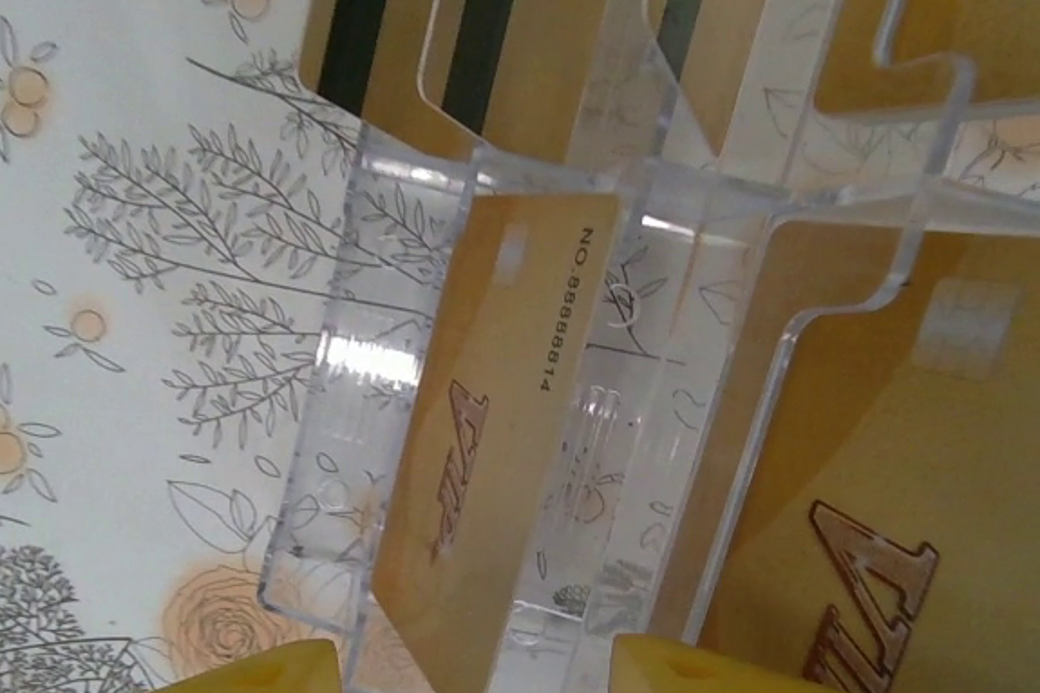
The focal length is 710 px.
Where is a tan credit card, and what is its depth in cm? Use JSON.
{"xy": [530, 256], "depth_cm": 11.5}
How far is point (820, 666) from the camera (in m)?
0.086
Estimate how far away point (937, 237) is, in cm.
8.2
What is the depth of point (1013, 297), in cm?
7.4
